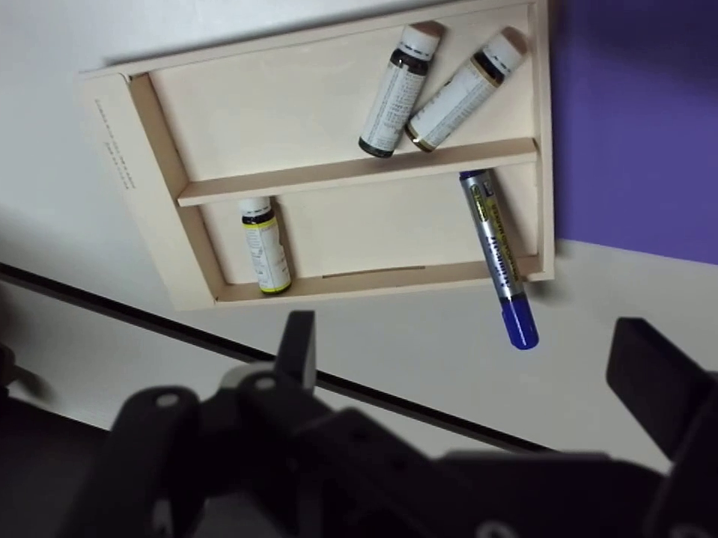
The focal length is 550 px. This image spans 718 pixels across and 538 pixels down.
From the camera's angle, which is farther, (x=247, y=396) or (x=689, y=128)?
(x=689, y=128)

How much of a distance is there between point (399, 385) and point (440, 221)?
165mm

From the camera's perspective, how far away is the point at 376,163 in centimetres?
36.1

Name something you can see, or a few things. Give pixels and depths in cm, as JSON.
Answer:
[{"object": "pen", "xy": [499, 257], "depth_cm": 35.4}]

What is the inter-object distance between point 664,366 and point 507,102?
9.51 inches

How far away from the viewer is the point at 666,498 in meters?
0.07

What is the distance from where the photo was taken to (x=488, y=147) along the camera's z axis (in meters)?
0.35

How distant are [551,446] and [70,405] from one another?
0.47 metres

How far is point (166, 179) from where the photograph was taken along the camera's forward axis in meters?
0.38

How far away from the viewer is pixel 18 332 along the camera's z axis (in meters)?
0.51

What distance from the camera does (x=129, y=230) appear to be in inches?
17.01

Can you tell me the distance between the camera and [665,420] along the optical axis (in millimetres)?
132

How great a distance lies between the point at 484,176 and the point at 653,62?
0.374 ft

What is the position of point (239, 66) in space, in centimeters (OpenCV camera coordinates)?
(-7.6, -12.8, 34.9)

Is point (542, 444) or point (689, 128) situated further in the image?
point (542, 444)

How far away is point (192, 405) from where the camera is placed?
0.11 metres

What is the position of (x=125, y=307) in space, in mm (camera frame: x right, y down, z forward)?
(-207, 34, 488)

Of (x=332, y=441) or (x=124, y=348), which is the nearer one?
(x=332, y=441)
